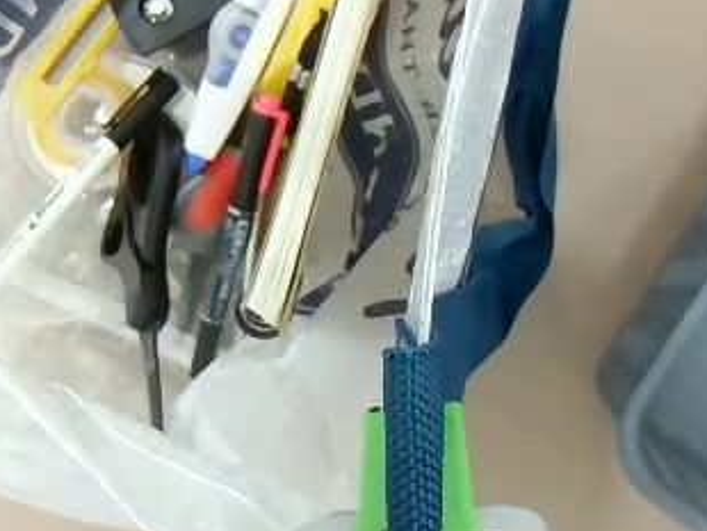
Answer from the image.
- point (318, 126) camera distance: 6.3 inches.
- point (557, 301) to point (680, 393) straight line: 2.9 inches.
- estimated depth of point (694, 356): 14.1 inches.
- Distance (point (439, 425), point (470, 445)): 10.4 inches.
- camera distance difference point (680, 393) vs point (439, 425): 9.6 inches.
- depth at point (470, 445): 14.6 inches.
- point (557, 381) z-depth: 14.4 inches.
